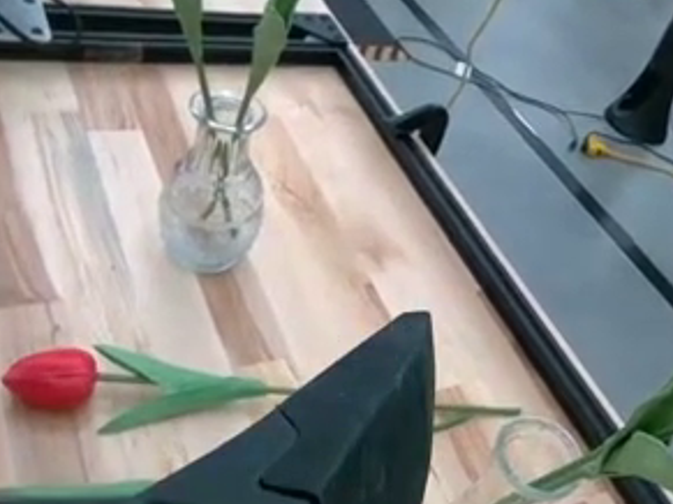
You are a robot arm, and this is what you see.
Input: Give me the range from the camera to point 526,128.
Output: About 2672 mm
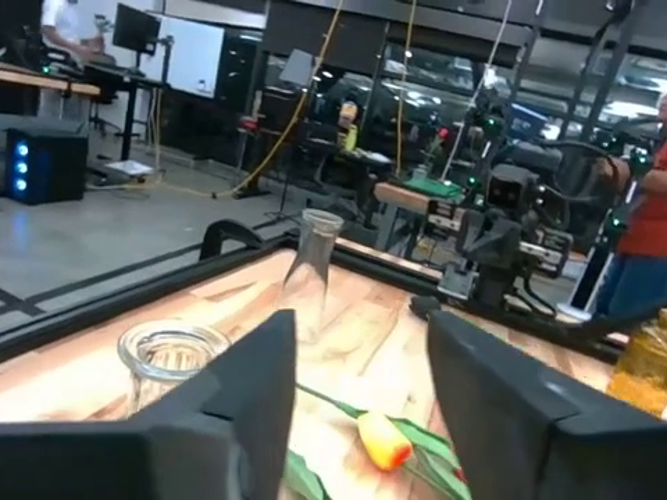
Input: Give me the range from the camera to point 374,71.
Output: About 4402 mm
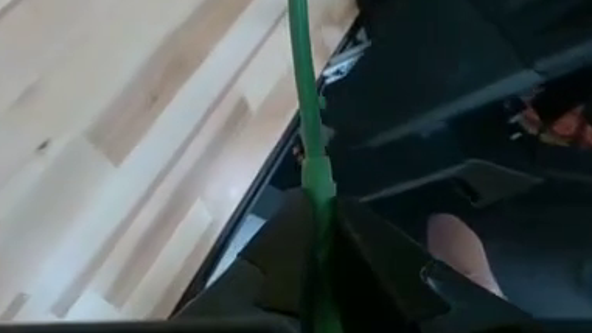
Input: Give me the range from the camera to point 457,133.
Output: About 152 mm
